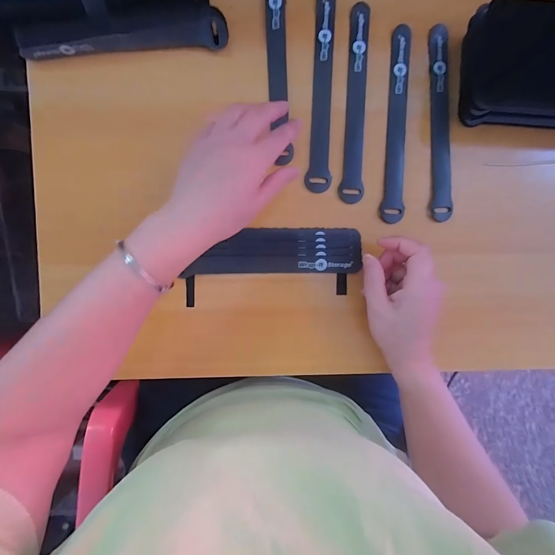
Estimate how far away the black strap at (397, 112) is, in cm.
33.5
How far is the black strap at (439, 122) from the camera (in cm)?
33.8
